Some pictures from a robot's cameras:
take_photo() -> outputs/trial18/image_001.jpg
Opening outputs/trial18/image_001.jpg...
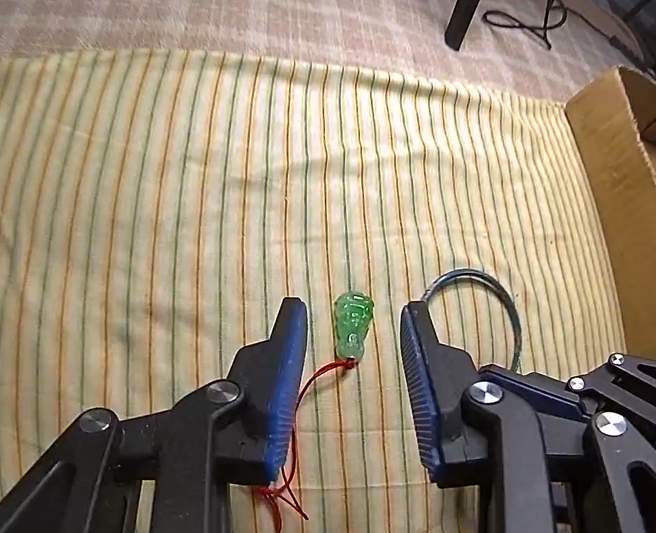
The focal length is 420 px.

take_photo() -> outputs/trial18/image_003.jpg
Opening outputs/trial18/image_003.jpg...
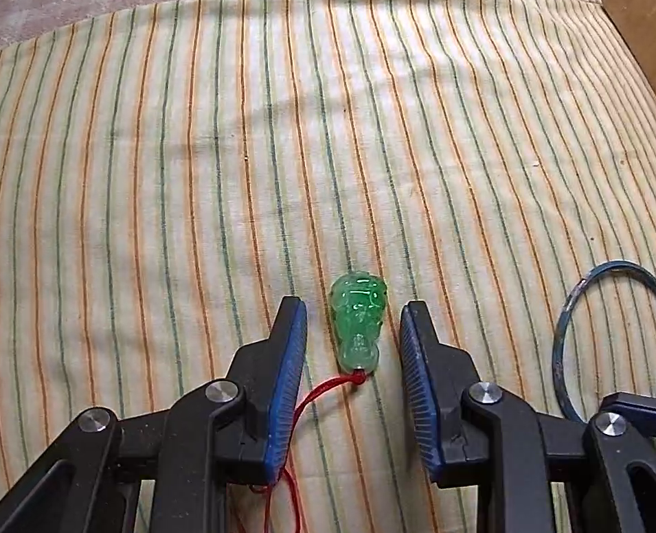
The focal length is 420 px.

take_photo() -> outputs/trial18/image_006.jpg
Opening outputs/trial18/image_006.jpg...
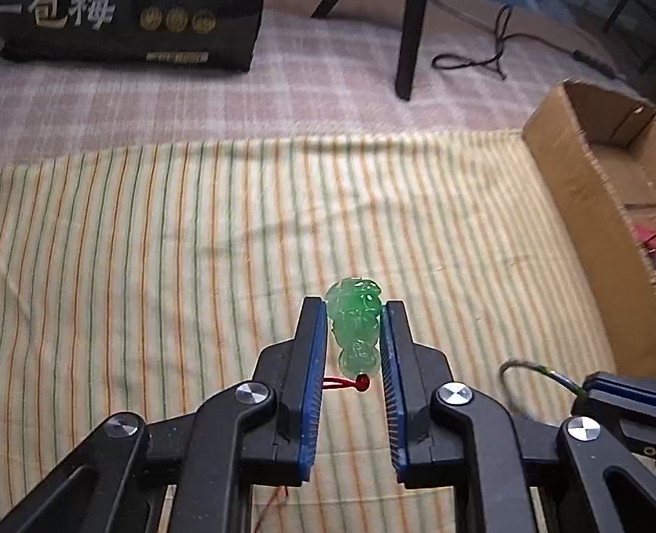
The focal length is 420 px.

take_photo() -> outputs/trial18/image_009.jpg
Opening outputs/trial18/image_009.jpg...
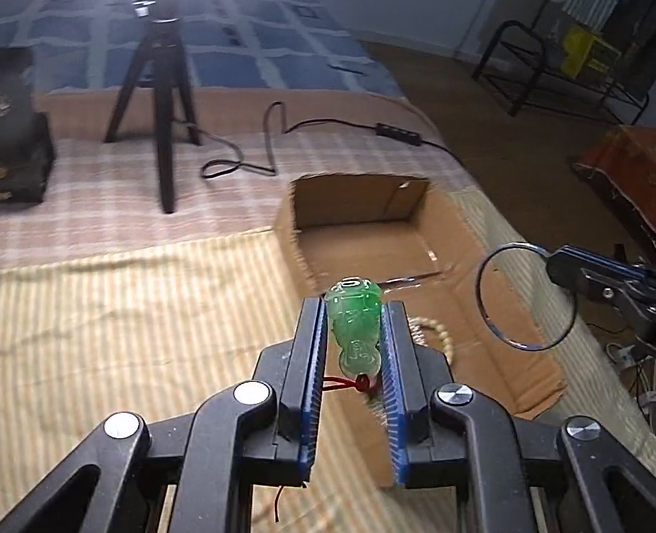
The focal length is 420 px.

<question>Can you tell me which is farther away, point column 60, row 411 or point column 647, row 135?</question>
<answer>Point column 647, row 135</answer>
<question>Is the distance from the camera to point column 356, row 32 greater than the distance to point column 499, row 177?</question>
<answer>Yep</answer>
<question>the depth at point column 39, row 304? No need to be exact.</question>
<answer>About 28 centimeters</answer>
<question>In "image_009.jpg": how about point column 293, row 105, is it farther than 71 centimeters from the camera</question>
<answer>Nope</answer>
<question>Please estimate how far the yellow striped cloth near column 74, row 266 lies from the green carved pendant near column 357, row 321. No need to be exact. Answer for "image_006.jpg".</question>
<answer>About 16 centimeters</answer>
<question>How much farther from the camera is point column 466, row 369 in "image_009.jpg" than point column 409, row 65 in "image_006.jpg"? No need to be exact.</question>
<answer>5 centimeters</answer>
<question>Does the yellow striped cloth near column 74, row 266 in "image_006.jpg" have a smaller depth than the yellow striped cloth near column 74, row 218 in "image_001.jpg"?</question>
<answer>Nope</answer>
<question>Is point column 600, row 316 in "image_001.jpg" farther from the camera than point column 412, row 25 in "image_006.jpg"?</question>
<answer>Nope</answer>
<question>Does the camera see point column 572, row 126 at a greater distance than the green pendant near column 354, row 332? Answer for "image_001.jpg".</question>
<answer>Yep</answer>
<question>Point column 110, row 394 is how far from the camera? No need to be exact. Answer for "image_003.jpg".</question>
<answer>About 11 centimeters</answer>
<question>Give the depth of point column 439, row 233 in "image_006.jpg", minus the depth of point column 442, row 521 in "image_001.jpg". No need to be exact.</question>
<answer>9 centimeters</answer>
